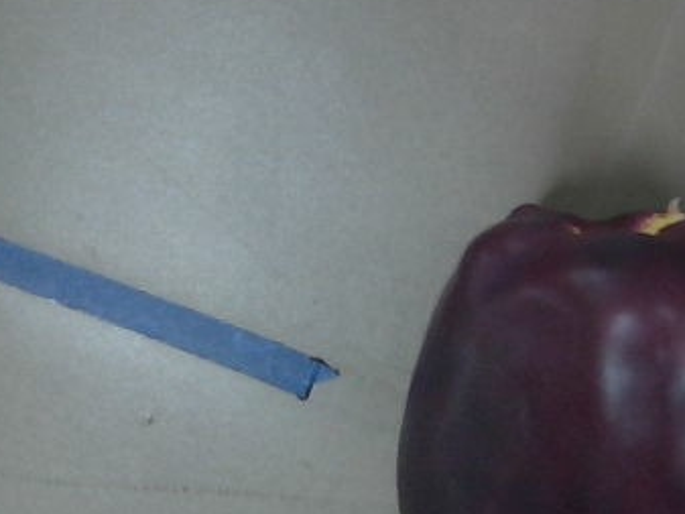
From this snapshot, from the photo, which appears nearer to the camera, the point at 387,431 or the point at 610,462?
the point at 610,462

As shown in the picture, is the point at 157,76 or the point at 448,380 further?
the point at 157,76

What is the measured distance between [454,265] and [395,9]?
5.2 cm

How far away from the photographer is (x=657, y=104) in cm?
17.5

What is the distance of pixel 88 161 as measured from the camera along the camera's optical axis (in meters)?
0.206

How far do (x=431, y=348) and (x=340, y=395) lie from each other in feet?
0.163

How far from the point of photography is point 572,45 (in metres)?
0.176

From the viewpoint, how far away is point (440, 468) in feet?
0.493

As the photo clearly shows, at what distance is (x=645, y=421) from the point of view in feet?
0.430

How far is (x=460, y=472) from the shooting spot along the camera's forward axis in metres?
0.146

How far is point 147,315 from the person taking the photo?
8.37 inches

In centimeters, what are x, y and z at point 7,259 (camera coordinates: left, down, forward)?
(7.2, 0.0, 21.7)

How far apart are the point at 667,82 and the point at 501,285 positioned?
0.188ft

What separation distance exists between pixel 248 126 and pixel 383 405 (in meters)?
0.066

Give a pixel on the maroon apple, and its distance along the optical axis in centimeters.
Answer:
[631,468], 13.1 centimeters

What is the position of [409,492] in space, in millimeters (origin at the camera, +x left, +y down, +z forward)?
(-11, 40, 160)

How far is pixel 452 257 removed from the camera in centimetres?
19.3

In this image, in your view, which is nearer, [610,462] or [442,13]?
[610,462]
